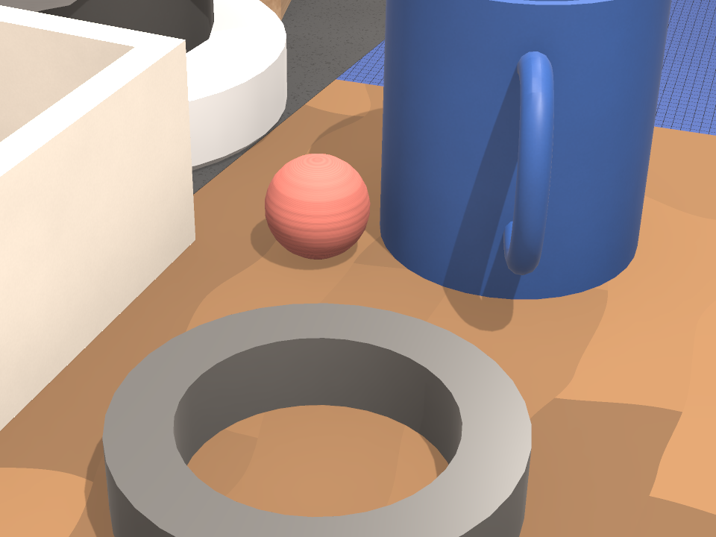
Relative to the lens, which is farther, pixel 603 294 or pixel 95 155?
pixel 603 294

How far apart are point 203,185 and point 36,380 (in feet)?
0.45

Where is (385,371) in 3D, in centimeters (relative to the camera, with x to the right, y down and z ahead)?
(0.8, 3.0, 40.9)

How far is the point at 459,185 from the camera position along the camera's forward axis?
456 mm

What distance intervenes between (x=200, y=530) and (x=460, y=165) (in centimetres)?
16.3

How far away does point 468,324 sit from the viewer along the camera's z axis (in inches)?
18.09

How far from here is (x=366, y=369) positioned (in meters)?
0.41

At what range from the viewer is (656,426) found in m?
0.42

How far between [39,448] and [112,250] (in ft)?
0.24

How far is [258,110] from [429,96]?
123 millimetres

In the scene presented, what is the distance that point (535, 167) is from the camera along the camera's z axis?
407 millimetres

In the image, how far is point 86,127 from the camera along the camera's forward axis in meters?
0.42

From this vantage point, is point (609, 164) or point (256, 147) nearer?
point (609, 164)

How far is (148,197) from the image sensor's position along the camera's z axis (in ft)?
1.51

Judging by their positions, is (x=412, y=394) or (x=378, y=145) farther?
(x=378, y=145)

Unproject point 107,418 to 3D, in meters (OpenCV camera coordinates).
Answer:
(-0.066, 0.040, 0.376)

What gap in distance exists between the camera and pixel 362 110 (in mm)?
593

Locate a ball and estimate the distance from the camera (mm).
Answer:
(317, 206), 469 mm
